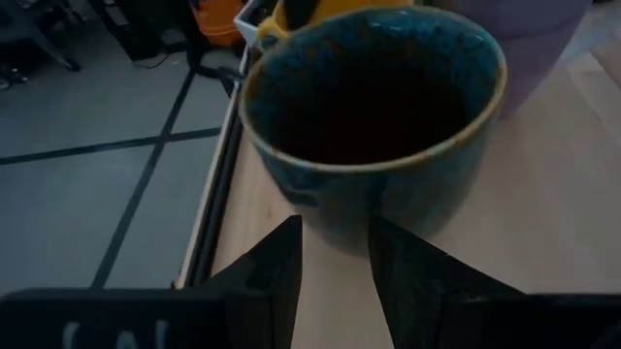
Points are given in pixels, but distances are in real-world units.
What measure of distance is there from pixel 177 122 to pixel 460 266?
214.5 centimetres

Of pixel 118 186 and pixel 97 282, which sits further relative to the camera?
pixel 118 186

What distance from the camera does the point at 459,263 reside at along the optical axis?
0.233 ft

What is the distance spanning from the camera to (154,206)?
1.592 metres

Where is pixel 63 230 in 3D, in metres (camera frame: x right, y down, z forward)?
(-1.316, 0.280, 1.643)

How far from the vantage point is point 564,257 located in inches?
11.57

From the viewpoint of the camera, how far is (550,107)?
0.405 m

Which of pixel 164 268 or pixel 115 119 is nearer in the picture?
pixel 164 268

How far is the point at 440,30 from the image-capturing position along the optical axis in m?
0.132

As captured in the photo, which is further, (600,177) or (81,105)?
(81,105)

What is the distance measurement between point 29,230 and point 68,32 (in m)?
2.739

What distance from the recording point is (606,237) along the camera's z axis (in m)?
0.296

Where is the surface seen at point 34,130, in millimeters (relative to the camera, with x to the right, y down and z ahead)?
(-2074, -351, 2318)

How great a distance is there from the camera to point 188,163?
5.705ft

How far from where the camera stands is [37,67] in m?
2.997

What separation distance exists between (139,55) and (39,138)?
985 mm
